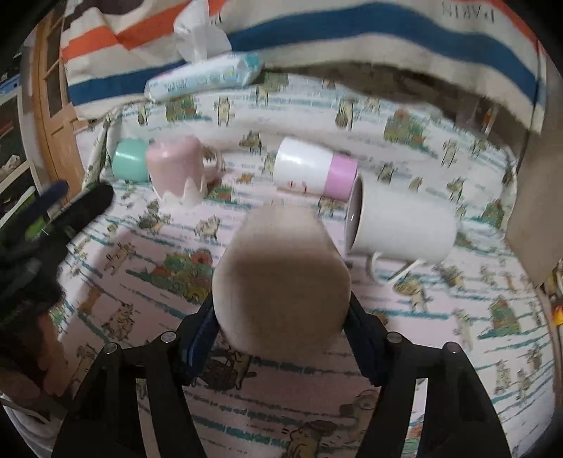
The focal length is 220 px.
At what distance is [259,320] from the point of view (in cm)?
9.0

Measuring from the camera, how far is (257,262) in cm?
8.8

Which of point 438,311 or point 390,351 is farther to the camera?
point 438,311

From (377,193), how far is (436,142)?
23.4cm

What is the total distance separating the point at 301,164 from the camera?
0.896ft

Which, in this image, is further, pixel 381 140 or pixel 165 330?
pixel 381 140

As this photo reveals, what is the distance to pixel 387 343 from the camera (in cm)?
7.1

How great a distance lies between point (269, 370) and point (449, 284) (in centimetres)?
22.0

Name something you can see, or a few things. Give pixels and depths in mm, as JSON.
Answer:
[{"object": "beige cup", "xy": [282, 282], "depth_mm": 88}]

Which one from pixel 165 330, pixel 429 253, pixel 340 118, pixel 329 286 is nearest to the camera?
pixel 329 286

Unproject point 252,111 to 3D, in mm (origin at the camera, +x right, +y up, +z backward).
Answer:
(-47, 202, -303)

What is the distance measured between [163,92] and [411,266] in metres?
0.466

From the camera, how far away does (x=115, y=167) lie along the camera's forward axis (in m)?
0.325

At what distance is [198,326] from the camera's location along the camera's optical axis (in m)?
0.081

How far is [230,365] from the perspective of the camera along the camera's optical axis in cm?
13.9

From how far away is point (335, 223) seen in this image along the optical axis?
0.271 m

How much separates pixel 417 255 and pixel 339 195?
0.138 meters

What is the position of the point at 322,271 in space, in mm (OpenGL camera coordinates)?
(17, -14, -89)
